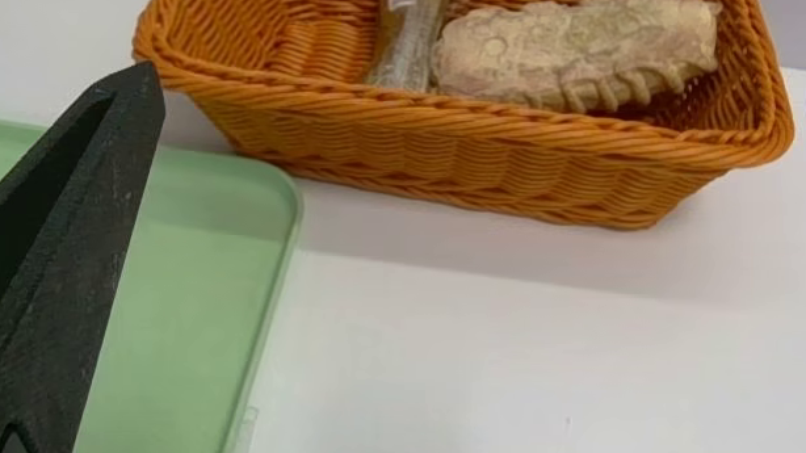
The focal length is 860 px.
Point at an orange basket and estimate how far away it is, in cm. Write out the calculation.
Pixel: (469, 158)
Endpoints: (143, 11), (787, 98)
Apparent size = sqrt((787 - 143)^2 + (98 - 11)^2) = 650 px
Physical size: about 29.3 cm
Distance = focal length * physical size / apparent size = 860 * 29.3 / 650 = 38.8 cm
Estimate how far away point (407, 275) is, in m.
0.405
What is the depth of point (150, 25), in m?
0.386
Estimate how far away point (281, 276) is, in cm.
38.8
